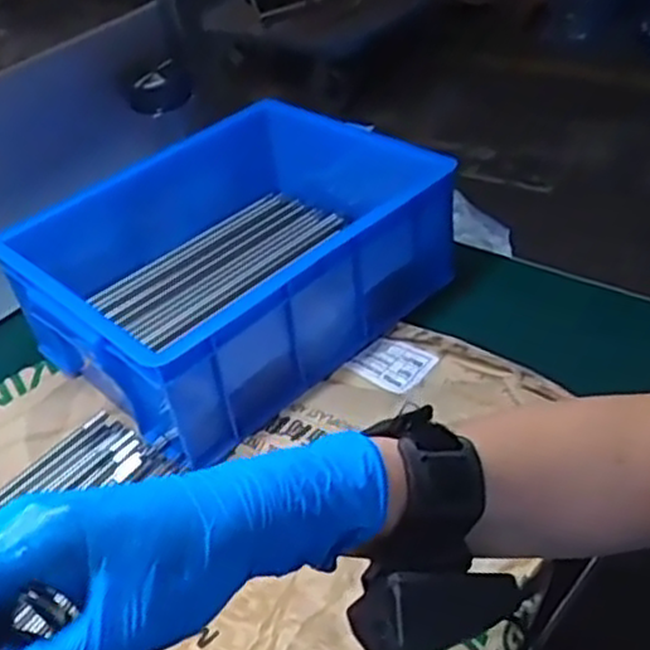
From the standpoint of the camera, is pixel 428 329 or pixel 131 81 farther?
pixel 131 81

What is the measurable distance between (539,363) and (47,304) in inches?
17.14

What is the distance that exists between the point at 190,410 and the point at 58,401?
0.189 meters

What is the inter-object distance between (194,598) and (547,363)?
1.837 feet

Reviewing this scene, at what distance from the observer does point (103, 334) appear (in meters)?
0.604

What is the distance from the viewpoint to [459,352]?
2.229ft

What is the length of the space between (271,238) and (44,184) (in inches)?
9.34

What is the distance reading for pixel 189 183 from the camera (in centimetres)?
83.2

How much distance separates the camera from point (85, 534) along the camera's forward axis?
243 mm

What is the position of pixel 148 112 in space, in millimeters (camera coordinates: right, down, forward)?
(-185, -221, 864)

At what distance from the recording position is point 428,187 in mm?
695

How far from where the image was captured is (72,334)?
0.642 meters

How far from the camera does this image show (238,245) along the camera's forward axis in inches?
32.77

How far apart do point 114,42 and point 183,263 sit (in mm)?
227

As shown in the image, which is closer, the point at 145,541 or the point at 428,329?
the point at 145,541

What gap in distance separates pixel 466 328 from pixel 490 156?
1978 millimetres

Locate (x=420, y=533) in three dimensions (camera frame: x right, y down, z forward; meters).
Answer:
(0.038, 0.082, 0.324)

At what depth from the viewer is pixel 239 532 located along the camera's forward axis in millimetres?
270

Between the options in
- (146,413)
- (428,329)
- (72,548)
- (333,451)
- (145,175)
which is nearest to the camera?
(72,548)

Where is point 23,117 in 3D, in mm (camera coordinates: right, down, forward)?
(-291, -199, 795)

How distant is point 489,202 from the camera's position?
8.245ft

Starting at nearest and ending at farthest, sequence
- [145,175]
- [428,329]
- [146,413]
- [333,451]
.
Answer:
[333,451]
[146,413]
[428,329]
[145,175]
